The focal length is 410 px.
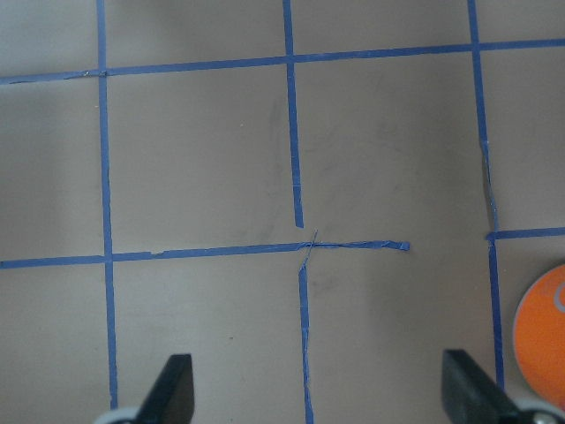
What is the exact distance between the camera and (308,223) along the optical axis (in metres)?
0.52

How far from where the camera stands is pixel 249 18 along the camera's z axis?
52.6 cm

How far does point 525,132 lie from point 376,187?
0.20m

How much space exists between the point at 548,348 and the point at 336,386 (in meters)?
0.24

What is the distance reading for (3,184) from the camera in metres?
0.53

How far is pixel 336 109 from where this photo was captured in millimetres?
521

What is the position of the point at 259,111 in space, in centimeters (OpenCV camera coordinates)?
(-3.1, -13.0, 52.3)

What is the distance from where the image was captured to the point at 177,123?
524 millimetres

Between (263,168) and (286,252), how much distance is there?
11.0cm

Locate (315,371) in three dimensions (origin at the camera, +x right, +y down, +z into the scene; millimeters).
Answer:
(40, 197, 512)

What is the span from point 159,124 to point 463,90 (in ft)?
1.27

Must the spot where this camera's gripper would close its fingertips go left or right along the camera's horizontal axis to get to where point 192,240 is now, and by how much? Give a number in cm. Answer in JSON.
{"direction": "left", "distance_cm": 12.8}

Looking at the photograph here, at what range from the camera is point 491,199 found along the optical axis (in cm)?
51.3

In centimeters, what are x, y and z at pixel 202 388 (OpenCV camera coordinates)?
(-10.2, 21.9, 51.4)

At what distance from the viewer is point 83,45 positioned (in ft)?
1.74

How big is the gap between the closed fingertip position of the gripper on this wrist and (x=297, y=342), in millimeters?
368

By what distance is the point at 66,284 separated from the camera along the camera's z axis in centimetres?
52.1

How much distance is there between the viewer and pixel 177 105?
1.722ft

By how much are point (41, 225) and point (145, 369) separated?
0.744 ft

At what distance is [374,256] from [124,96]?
379 millimetres

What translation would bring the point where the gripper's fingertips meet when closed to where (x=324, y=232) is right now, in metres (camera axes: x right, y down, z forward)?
(0.039, -0.033, 0.356)

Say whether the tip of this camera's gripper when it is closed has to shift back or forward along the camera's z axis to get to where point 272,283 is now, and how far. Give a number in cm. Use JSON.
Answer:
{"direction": "forward", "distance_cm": 35.6}
